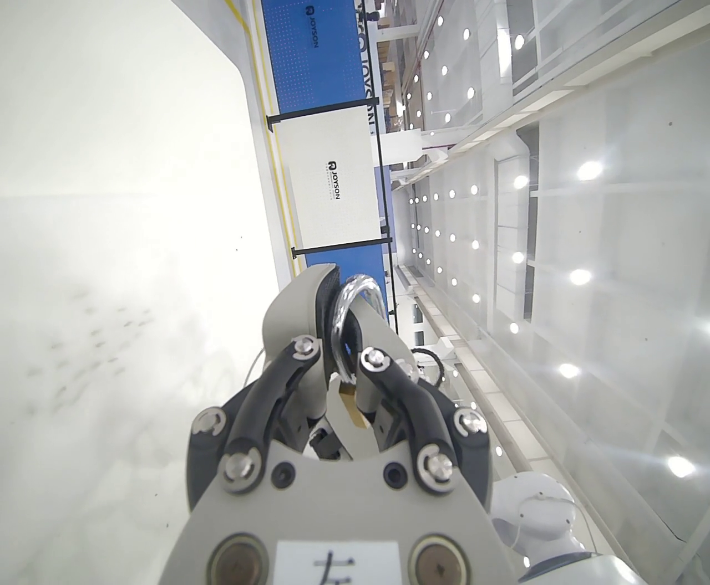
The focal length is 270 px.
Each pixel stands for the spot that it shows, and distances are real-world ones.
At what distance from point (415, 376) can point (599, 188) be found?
192.23 inches

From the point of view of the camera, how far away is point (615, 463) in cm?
343.1

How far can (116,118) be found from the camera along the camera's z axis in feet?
0.725

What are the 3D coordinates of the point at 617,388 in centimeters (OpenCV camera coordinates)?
(376.5, 132.6, 339.3)

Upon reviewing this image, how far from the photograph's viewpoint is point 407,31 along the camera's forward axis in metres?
5.317

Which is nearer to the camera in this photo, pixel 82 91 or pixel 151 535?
pixel 82 91

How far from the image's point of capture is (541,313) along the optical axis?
4.516 m

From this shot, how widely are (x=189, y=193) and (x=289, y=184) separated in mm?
2668

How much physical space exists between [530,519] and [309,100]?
123.68 inches

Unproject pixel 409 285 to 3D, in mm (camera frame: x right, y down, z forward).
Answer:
(1734, -204, 7187)

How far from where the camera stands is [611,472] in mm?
3494

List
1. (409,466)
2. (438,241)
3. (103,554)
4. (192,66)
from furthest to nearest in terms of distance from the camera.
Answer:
1. (438,241)
2. (192,66)
3. (103,554)
4. (409,466)

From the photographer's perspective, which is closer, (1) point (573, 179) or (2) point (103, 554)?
(2) point (103, 554)

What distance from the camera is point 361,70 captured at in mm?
2389

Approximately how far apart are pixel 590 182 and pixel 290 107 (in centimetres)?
401.7

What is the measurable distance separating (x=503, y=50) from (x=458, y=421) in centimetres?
604.6

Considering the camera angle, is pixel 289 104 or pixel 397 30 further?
pixel 397 30

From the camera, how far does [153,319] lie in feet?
0.833

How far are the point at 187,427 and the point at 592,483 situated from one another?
6080 millimetres

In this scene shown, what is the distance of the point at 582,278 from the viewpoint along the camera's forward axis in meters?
3.742

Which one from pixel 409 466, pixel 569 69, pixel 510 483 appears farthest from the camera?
pixel 569 69

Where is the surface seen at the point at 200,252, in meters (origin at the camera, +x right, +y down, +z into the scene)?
(-0.189, -0.053, 0.342)

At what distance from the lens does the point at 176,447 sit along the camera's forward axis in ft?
0.892
